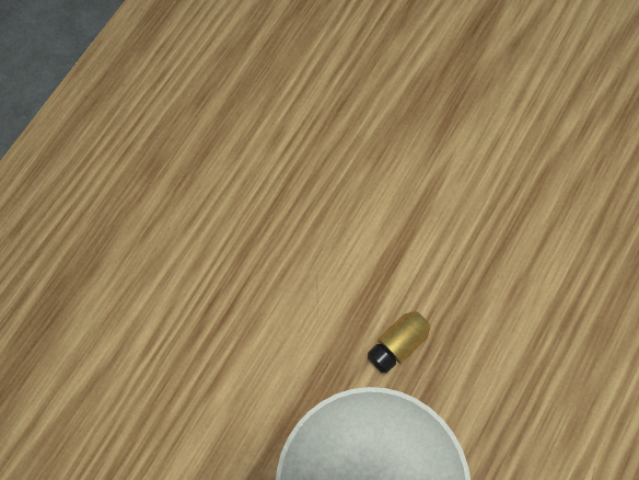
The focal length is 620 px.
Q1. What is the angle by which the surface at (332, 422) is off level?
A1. 40°

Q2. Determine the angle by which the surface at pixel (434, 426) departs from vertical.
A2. 36°

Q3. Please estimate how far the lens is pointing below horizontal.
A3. 70°

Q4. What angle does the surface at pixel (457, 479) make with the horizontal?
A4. 54°

